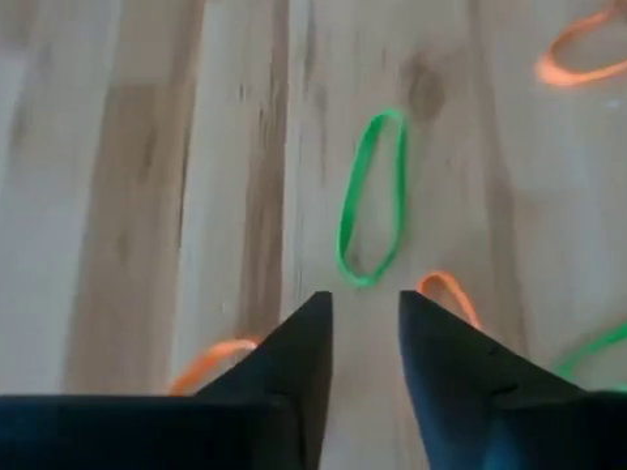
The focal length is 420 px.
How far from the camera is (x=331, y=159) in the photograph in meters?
0.189

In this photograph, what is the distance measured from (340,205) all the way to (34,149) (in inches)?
5.71

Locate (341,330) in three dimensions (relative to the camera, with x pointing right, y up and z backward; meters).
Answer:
(0.011, -0.038, -0.168)

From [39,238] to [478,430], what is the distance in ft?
0.637

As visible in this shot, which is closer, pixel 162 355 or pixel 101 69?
pixel 162 355

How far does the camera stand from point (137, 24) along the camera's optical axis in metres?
0.217

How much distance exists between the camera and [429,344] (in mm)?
80

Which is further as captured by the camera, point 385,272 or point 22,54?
point 22,54

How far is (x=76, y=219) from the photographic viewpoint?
7.47 inches

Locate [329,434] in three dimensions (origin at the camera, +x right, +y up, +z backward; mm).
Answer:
(6, -75, -158)

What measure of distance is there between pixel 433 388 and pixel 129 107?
0.188 metres

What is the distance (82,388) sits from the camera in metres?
0.170

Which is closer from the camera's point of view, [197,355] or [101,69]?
[197,355]

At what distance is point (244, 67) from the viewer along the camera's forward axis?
0.675 feet

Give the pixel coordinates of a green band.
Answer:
(371, 196)

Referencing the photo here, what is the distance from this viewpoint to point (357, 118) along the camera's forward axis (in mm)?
194

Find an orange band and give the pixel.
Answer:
[446, 294]

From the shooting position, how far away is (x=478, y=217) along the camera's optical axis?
0.582ft

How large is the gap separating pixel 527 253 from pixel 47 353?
0.658 ft
